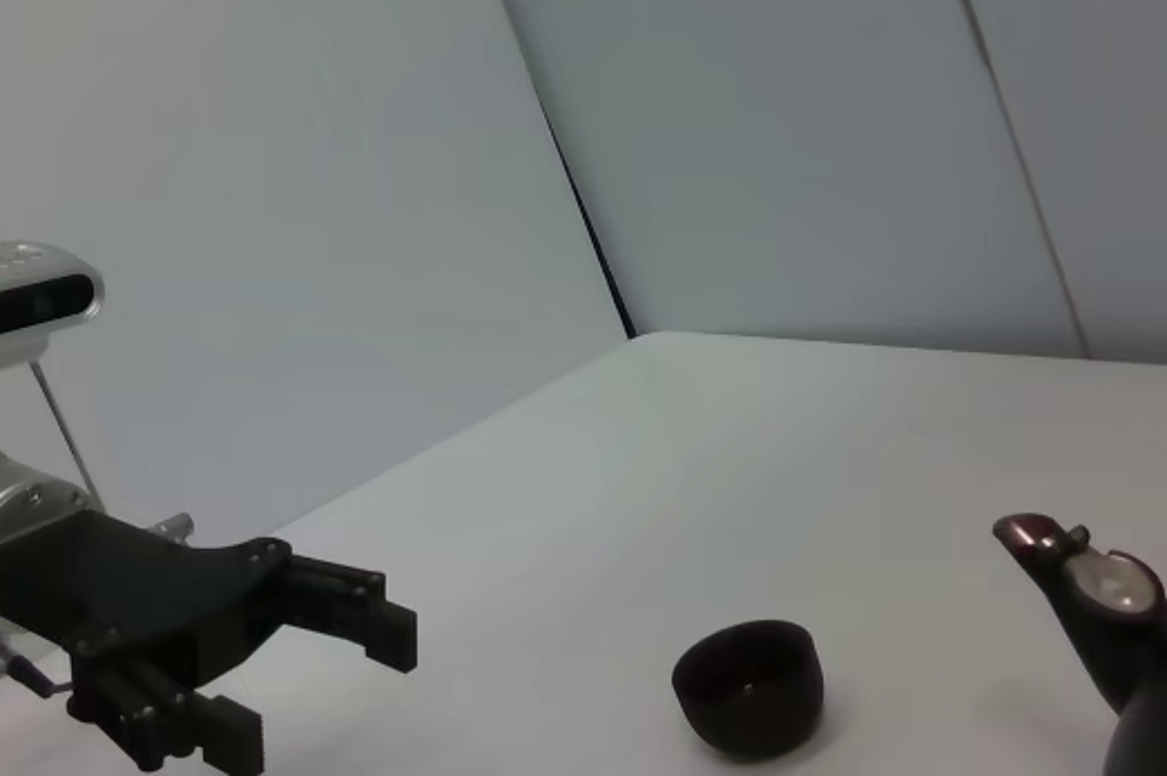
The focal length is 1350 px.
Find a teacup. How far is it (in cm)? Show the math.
Position in the image: (748, 690)
Opposite edges: (689, 724), (817, 660)
Size in the image = √((817 - 689)² + (724 - 660)²) = 143 px
Real size ≈ 4.9 cm
Depth = focal length · real size / size in the image = 1350 · 4.9 / 143 = 46.3 cm
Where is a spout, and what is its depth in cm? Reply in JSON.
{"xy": [1076, 583], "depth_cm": 33.6}
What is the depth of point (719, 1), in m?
0.82
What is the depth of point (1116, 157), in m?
0.64
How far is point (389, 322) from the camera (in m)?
0.97
